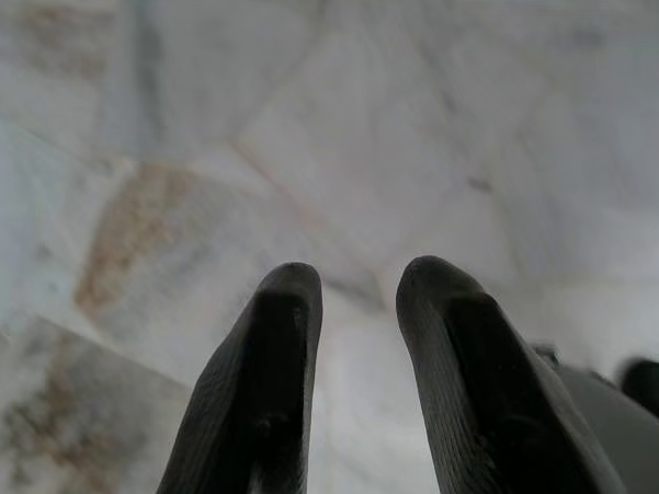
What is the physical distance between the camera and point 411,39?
0.692 m

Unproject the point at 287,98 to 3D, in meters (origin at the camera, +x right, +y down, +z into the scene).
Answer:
(-0.069, -0.248, 0.738)

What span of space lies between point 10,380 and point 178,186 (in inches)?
18.57

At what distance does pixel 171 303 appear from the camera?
0.732 meters

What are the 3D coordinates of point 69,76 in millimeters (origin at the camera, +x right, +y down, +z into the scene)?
(-494, -325, 837)

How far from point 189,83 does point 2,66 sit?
0.385 m

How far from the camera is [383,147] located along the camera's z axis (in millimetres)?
688

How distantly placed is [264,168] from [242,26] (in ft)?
0.947

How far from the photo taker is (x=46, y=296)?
0.796m

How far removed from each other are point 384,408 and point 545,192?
1.314 feet

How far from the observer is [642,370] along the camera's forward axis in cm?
61.2

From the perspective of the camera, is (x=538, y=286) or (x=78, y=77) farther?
(x=78, y=77)

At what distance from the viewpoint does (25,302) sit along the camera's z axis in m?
0.804

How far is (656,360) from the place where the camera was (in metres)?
0.614

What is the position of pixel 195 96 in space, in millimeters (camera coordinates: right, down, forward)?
(-240, -269, 794)

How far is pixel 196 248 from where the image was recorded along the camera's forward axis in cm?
73.0

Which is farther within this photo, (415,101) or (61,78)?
(61,78)

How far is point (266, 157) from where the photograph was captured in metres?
0.725

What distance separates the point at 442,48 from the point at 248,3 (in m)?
0.373

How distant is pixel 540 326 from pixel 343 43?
1.761 feet

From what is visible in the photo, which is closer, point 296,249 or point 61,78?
point 296,249
